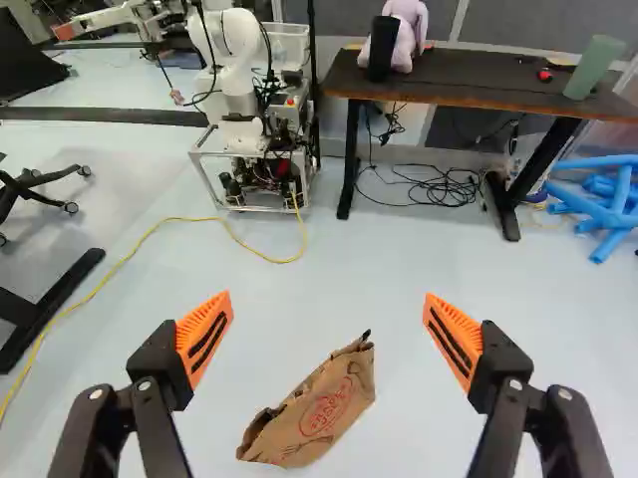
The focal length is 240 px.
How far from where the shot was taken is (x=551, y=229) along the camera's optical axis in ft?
4.099

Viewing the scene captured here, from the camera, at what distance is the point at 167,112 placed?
7.409 ft

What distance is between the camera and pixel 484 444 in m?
0.083

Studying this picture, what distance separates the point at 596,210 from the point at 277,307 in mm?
1639

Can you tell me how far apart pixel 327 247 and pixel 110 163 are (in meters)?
1.790

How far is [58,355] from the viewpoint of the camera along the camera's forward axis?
2.920 feet

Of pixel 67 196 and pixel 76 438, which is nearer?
pixel 76 438

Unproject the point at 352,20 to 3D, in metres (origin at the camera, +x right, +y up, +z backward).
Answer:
(0.108, 1.084, -1.109)

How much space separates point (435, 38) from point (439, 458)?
1.685 meters

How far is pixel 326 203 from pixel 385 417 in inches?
41.26

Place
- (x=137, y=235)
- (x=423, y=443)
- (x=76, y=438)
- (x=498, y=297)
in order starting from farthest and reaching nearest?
1. (x=137, y=235)
2. (x=498, y=297)
3. (x=423, y=443)
4. (x=76, y=438)

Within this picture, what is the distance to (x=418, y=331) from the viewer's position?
943 millimetres

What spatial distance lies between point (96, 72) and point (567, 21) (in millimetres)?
5030

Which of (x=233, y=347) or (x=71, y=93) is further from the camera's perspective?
(x=71, y=93)

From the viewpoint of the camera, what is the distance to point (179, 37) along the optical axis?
2.862 meters

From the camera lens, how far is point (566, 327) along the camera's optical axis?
0.938 m

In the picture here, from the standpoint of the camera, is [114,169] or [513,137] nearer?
[513,137]

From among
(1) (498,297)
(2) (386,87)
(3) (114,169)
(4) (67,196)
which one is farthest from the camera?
(3) (114,169)

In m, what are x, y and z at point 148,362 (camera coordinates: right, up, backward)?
(-0.087, -0.055, -0.113)

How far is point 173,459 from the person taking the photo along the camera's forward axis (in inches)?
3.09

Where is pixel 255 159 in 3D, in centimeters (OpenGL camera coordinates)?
(-34.6, 42.0, -111.9)

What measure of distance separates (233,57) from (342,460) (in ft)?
4.255

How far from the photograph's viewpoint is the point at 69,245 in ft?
4.071
